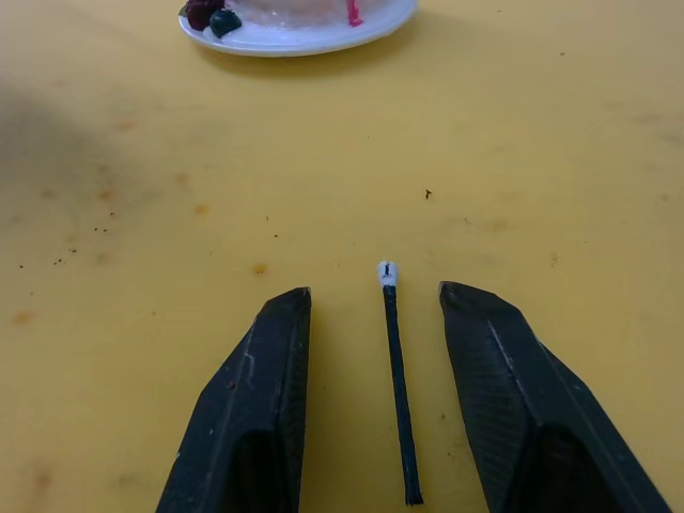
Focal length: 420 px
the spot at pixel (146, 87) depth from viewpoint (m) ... 0.190
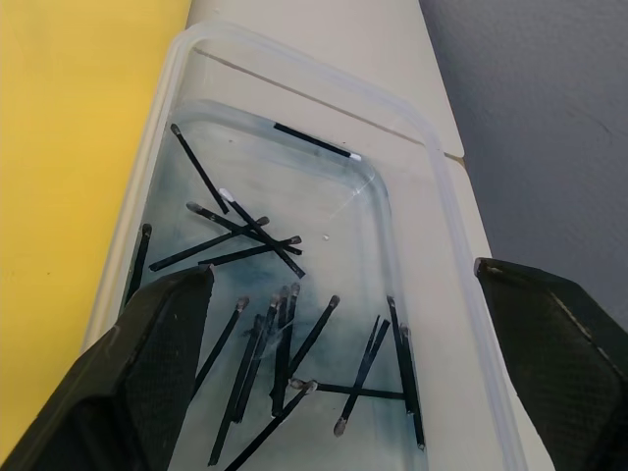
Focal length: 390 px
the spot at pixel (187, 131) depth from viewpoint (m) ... 0.199
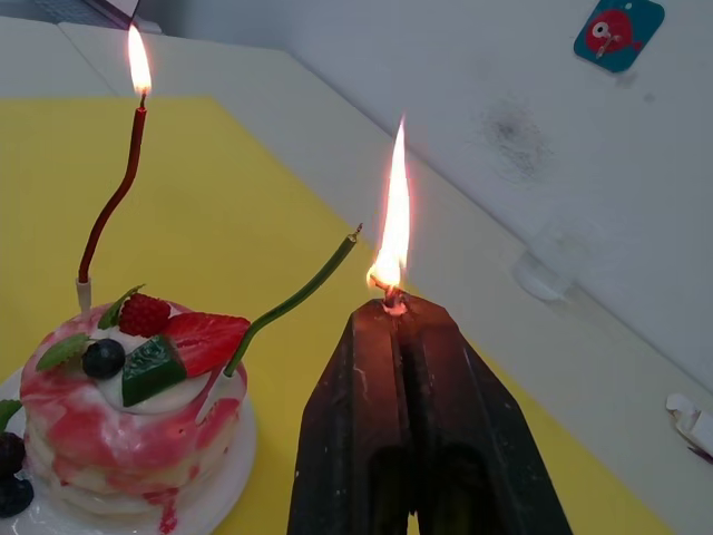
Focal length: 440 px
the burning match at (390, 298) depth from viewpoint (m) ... 0.091
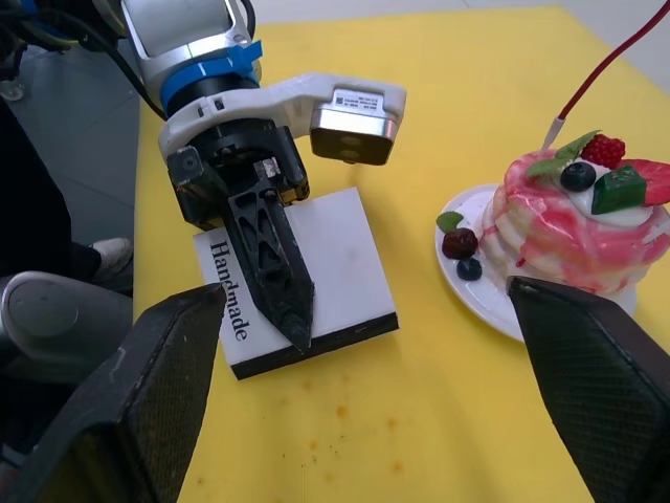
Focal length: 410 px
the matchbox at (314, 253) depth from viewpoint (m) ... 0.189
